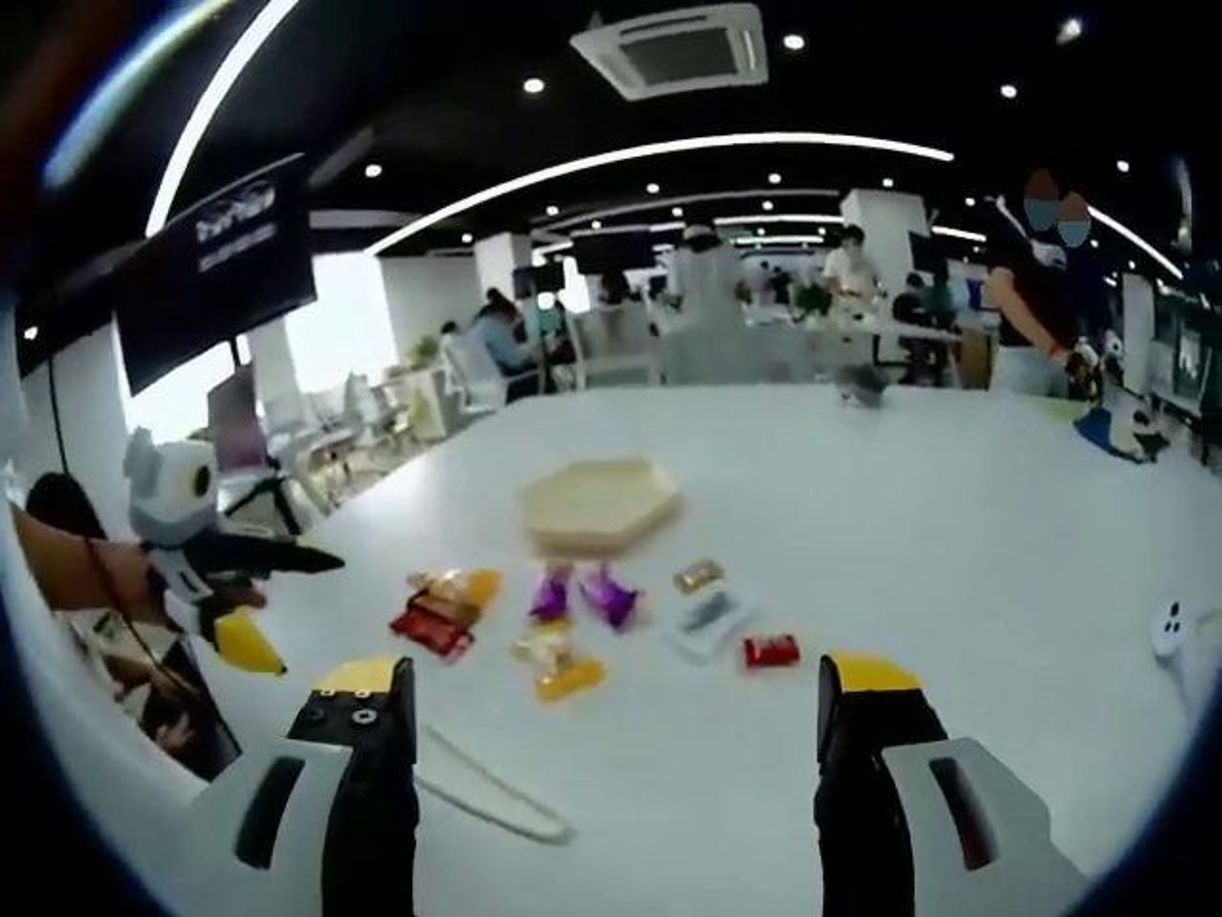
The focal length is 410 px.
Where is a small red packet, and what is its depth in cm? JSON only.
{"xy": [760, 650], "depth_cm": 26.5}
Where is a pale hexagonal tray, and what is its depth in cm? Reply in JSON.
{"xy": [592, 507], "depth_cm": 52.8}
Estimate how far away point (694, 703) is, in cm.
24.6
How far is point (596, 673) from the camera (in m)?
0.281
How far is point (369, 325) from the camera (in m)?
4.469
